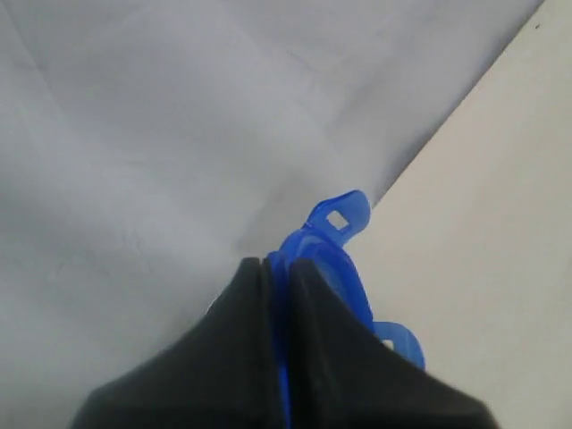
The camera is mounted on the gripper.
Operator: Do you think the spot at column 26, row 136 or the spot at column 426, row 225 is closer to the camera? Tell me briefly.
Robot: Looks like the spot at column 26, row 136.
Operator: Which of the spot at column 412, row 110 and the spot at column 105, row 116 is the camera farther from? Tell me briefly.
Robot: The spot at column 412, row 110 is further.
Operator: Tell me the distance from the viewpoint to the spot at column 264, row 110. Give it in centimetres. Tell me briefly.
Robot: Looks like 49.0 cm.
